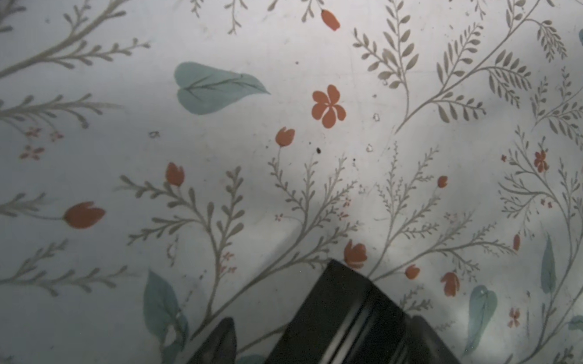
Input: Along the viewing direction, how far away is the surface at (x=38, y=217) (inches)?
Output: 3.8 in
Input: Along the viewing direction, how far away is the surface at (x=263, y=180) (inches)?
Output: 4.6 in
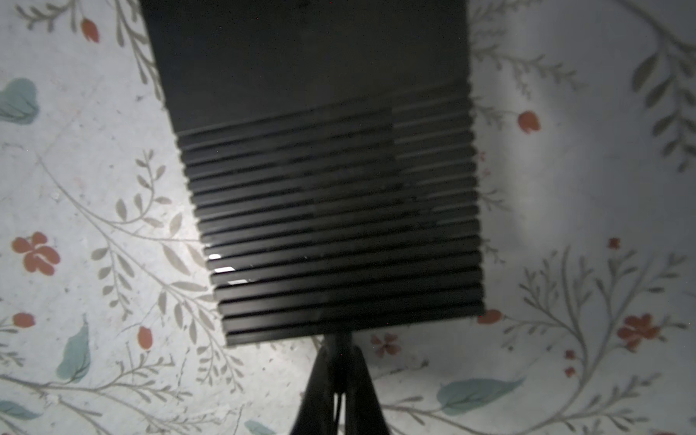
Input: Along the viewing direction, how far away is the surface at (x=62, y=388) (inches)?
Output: 4.2 in
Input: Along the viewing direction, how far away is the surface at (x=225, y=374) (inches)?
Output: 4.0 in
